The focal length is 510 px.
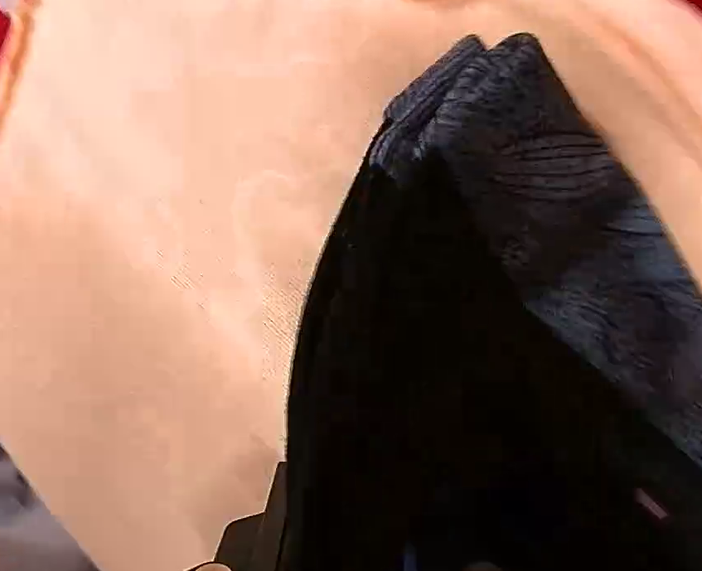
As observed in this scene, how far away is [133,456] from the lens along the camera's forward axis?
0.231 metres

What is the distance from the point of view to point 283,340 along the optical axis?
0.633ft

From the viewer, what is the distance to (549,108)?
0.130m

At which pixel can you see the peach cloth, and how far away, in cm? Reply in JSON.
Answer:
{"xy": [191, 199], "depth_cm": 19.7}

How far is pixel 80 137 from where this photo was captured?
21.2cm

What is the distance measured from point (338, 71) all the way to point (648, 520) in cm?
19.2

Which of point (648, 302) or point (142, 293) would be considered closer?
point (648, 302)

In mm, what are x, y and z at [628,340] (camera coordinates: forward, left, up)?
(139, -85, -15)

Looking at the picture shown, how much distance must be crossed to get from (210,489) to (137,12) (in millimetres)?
224

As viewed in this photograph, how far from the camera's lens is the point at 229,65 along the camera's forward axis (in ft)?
0.601

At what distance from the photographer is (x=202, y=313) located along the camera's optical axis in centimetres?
20.2

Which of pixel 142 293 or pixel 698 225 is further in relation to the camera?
pixel 142 293

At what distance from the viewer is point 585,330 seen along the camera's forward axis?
14.2 cm

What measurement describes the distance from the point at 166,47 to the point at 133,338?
0.426 ft

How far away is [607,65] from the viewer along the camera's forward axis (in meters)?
0.134

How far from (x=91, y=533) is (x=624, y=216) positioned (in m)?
0.335

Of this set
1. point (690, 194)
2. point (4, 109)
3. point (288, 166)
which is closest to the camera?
point (690, 194)

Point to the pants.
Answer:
(438,366)

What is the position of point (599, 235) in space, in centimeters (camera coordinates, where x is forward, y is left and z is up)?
(13.9, -7.4, 1.6)
